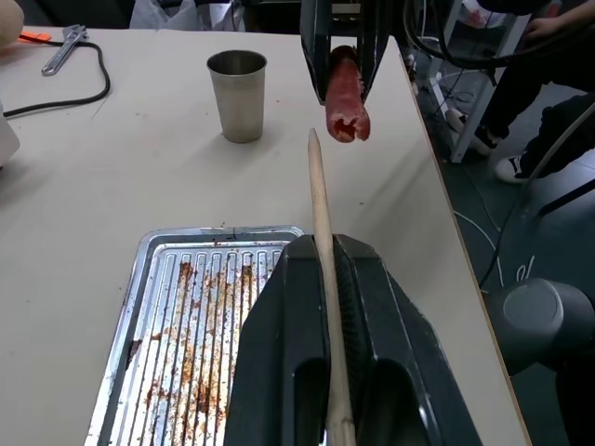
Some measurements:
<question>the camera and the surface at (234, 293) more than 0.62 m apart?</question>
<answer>no</answer>
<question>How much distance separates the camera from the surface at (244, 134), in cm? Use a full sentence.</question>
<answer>The z-distance from the camera to the surface at (244, 134) is 40.1 cm.</answer>
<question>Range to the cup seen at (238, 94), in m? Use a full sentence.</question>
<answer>From where the picture was taken, the cup seen at (238, 94) is about 0.363 m away.</answer>
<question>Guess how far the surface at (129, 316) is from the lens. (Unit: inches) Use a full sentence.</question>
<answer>From the viewpoint of this photo, the surface at (129, 316) is 10.1 in away.</answer>
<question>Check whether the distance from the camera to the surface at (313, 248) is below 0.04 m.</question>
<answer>no</answer>
